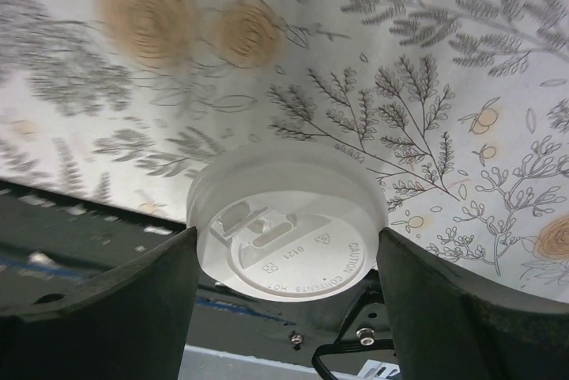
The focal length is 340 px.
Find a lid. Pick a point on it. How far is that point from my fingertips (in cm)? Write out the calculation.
Where the fingertips would meet: at (289, 236), depth ≈ 14.9 cm
Lid: at (288, 214), depth ≈ 13.1 cm
Ahead = object depth - fingertip depth = 13.1 - 14.9 = -1.8 cm
Right of the fingertips ≈ 0.0 cm
Down from the fingertips ≈ -1.1 cm
Distance = sqrt(ahead^2 + right^2 + down^2) = sqrt((-1.8)^2 + 0.0^2 + (-1.1)^2) = 2.1 cm
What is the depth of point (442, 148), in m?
0.175
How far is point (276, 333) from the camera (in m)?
0.266
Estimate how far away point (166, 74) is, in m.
0.157
